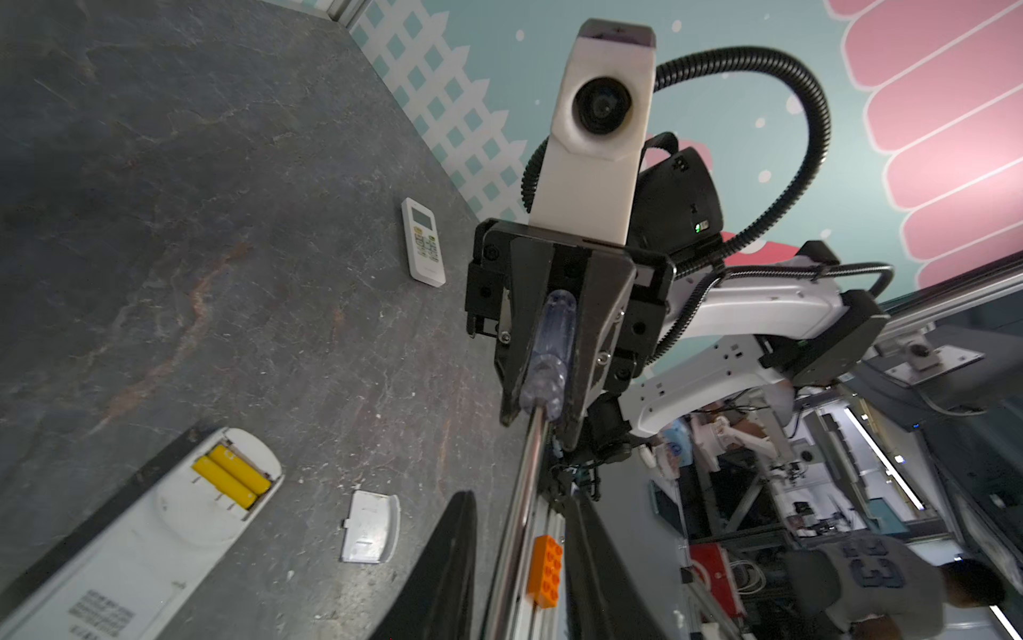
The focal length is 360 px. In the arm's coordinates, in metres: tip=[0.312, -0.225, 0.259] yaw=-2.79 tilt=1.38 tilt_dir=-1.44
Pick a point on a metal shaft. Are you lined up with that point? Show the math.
Metal shaft: at (524, 494)
Going straight down, the gripper lands at: (183, 629)
Gap right in the picture ≈ -0.003 m
Gap up in the picture ≈ 0.002 m
Picture right, in the arm's axes = (cos(yaw), sin(yaw)) = (cos(-2.79), sin(-2.79)) = (-0.939, -0.344)
Picture up, in the arm's axes = (-sin(yaw), cos(yaw)) = (0.344, -0.939)
Move = gap right · picture right + gap up · picture up = -0.003 · (-0.939, -0.344) + 0.002 · (0.344, -0.939) = (0.004, -0.001) m
Target = tip + move = (0.312, -0.225) + (0.004, -0.001) = (0.316, -0.226) m
Length of the move = √(0.004² + (-0.001)²) = 0.004 m
Lined up (within 0.02 m)? 0.004 < 0.02, so yes
